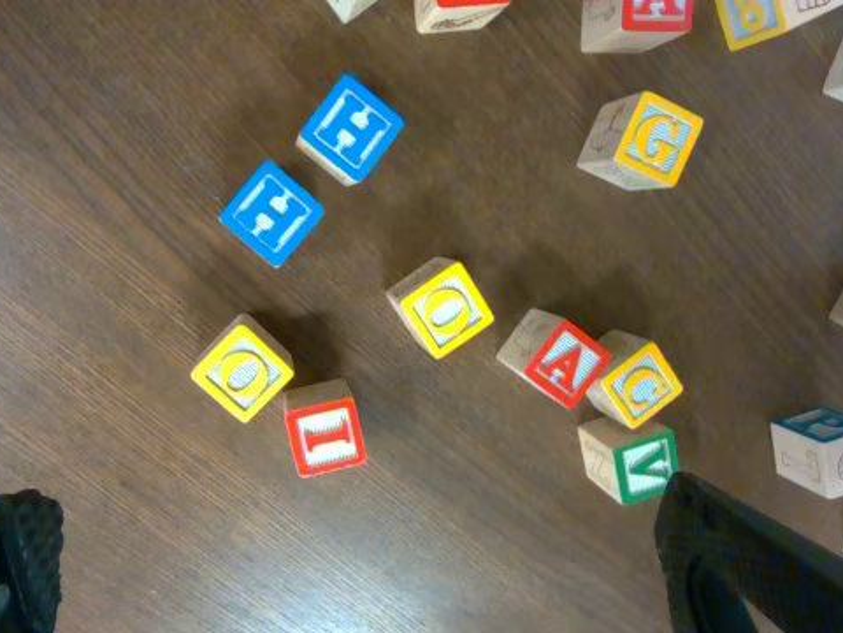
Operator: Someone sharing the camera's viewpoint is told to glance toward the cube seen at 643,138. With 12 o'clock straight ahead, should they glance nearer 9 o'clock or 3 o'clock?
Robot: 3 o'clock.
Operator: From this camera angle, which side of the cube seen at 643,138 should you avoid searching to find the block seen at 436,299: left or right?
Robot: Right.
Operator: If a printer prints this photo starting from its bottom edge, which of the block seen at 436,299 or the cube seen at 643,138 gets printed first?
Robot: The block.
